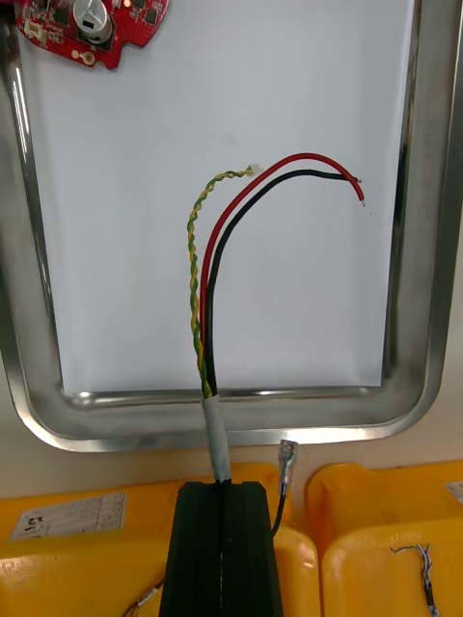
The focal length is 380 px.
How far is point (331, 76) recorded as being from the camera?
0.679 ft

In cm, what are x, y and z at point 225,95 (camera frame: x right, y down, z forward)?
(0.1, -11.7, 20.9)

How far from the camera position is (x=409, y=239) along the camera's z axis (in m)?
0.225

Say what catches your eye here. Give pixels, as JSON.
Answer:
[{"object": "cable", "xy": [209, 289]}]

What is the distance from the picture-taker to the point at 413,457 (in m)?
0.276

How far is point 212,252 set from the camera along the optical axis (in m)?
0.232

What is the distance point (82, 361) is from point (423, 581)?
320 mm

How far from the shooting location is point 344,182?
8.75 inches

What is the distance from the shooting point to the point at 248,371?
25.4 centimetres

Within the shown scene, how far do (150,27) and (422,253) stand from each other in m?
0.193

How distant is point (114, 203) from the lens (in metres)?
0.224

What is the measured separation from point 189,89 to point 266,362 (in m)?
0.170

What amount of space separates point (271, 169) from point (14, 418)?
0.237 meters

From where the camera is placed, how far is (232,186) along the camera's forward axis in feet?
0.728

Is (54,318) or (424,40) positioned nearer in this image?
(424,40)

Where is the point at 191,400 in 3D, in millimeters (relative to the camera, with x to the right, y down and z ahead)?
(-21, 62, 253)

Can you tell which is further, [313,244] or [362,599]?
[362,599]

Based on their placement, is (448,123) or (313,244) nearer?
(448,123)
